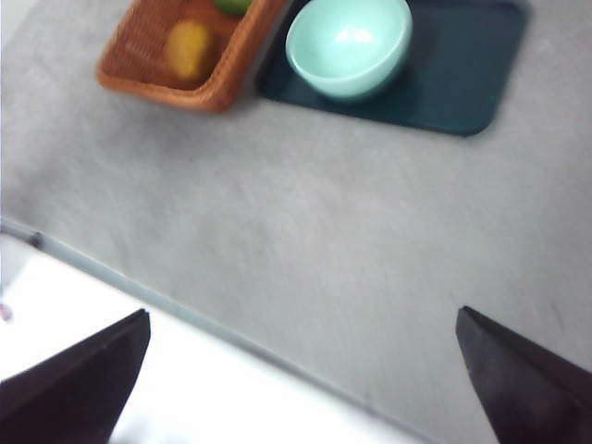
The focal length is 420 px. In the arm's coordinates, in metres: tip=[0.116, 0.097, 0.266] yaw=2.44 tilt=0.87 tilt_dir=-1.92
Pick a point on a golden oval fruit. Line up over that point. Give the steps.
Golden oval fruit: at (187, 48)
Where the gripper would land: (417, 380)
Offset right in the image ≈ -0.209 m
Offset up in the image ≈ 0.350 m
Image right, in the arm's axes = (cos(yaw), sin(yaw)) = (cos(2.44), sin(2.44)) = (-0.764, 0.645)
Image up, in the arm's axes = (-sin(yaw), cos(yaw)) = (-0.645, -0.764)
Move = offset right × image right + offset up × image up = -0.209 × (-0.764, 0.645) + 0.350 × (-0.645, -0.764) = (-0.066, -0.402) m
New position = tip + move = (0.116, 0.097) + (-0.066, -0.402) = (0.050, -0.305) m
Distance to move = √((-0.066)² + (-0.402)²) = 0.407 m
Lined up already (within 0.02 m)? 0.407 ≥ 0.02, so no
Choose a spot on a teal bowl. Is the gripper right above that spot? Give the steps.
Teal bowl: at (349, 42)
Where the gripper would land: (417, 380)
Offset right in the image ≈ -0.034 m
Offset up in the image ≈ 0.347 m
Image right, in the arm's axes = (cos(yaw), sin(yaw)) = (cos(2.44), sin(2.44)) = (-0.764, 0.645)
Image up, in the arm's axes = (-sin(yaw), cos(yaw)) = (-0.645, -0.764)
Move = offset right × image right + offset up × image up = -0.034 × (-0.764, 0.645) + 0.347 × (-0.645, -0.764) = (-0.198, -0.287) m
New position = tip + move = (0.116, 0.097) + (-0.198, -0.287) = (-0.082, -0.190) m
Distance to move = √((-0.198)² + (-0.287)²) = 0.349 m
Lined up (within 0.02 m)? 0.349 ≥ 0.02, so no
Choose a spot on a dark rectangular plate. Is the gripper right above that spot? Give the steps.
Dark rectangular plate: at (462, 75)
Where the gripper would land: (417, 380)
Offset right in the image ≈ 0.074 m
Offset up in the image ≈ 0.280 m
Image right, in the arm's axes = (cos(yaw), sin(yaw)) = (cos(2.44), sin(2.44)) = (-0.764, 0.645)
Image up, in the arm's axes = (-sin(yaw), cos(yaw)) = (-0.645, -0.764)
Move = offset right × image right + offset up × image up = 0.074 × (-0.764, 0.645) + 0.280 × (-0.645, -0.764) = (-0.237, -0.166) m
New position = tip + move = (0.116, 0.097) + (-0.237, -0.166) = (-0.121, -0.069) m
Distance to move = √((-0.237)² + (-0.166)²) = 0.289 m
Lined up (within 0.02 m)? 0.289 ≥ 0.02, so no
